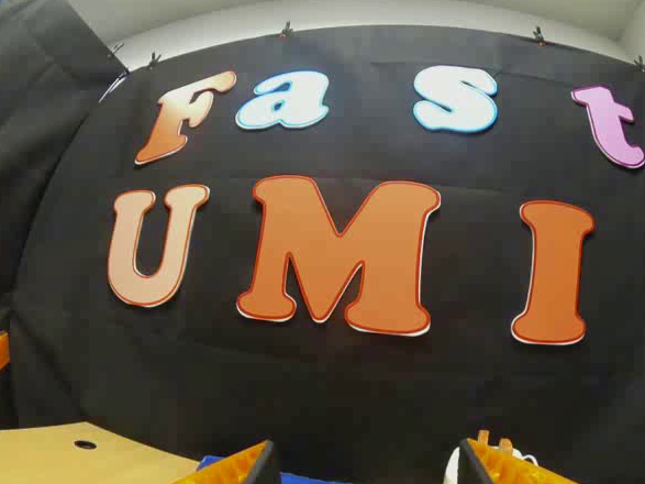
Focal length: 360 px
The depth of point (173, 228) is 0.680 meters.
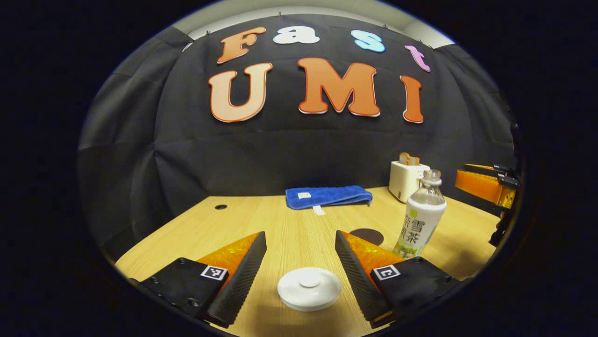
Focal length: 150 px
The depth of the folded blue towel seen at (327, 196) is 0.594 meters.
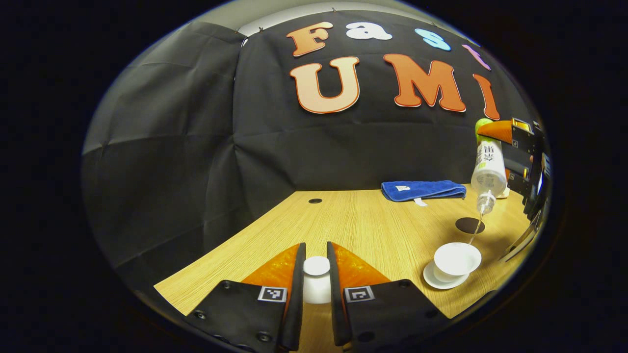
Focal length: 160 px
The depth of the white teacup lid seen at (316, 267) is 0.101 meters.
